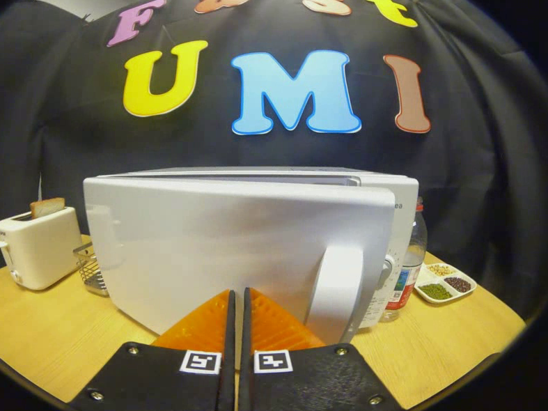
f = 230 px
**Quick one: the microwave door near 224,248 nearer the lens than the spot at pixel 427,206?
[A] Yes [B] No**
[A]

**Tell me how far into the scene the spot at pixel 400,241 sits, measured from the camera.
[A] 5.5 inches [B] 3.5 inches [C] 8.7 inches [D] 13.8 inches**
[C]

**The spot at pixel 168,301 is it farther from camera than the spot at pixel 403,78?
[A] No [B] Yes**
[A]

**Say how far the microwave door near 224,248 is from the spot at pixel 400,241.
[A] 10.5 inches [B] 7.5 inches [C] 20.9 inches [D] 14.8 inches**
[B]

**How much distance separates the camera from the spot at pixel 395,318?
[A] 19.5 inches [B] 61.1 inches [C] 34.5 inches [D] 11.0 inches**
[D]

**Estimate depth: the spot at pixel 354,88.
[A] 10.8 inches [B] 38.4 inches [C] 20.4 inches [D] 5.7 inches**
[C]

